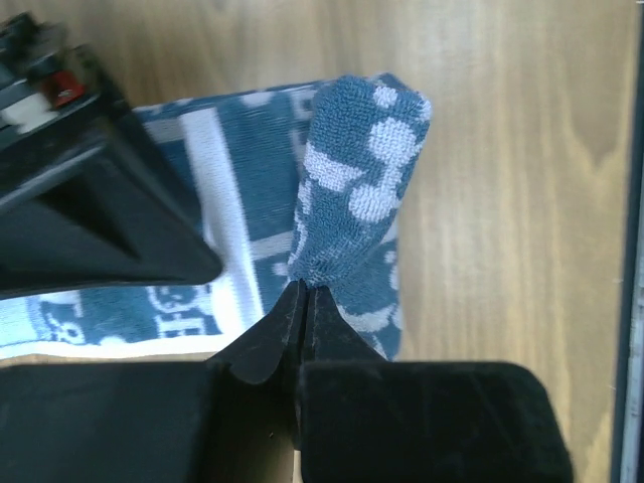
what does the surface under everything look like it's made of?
It looks like wood or a wood-grain laminate.

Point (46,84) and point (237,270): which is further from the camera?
point (237,270)

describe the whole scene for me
A dark gripper is reaching down to a blue and white patterned towel on a light brown wood-grain surface, with part of the towel bunched up at its tips. Another black gripper-like part comes in from the left over the towel, and a dark edge runs down the right side.

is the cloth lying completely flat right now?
No, part of it is lifted and folded over near the gripper tips.

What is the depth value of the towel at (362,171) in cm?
12.4 cm

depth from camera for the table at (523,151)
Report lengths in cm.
19.0 cm

